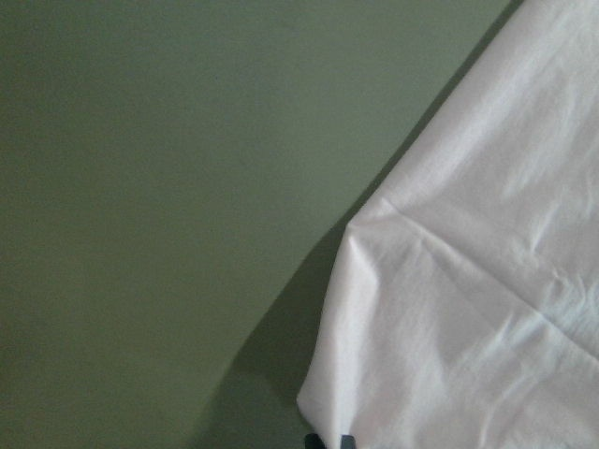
The spot at pixel <310, 431> is at a depth of 0.185 metres.
From the lens, the table near <187, 187> is about 0.190 metres away.
The table near <187, 187> lies at a distance from the spot at pixel <497, 161> of about 0.141 metres.
The scene depth at the spot at pixel <552, 377> is 0.191 metres.
A string stretched from the spot at pixel <223, 297> to the spot at pixel <274, 253> would measure 0.029 metres.
The estimated depth of the spot at pixel <274, 253> from the camera is 0.190 metres.
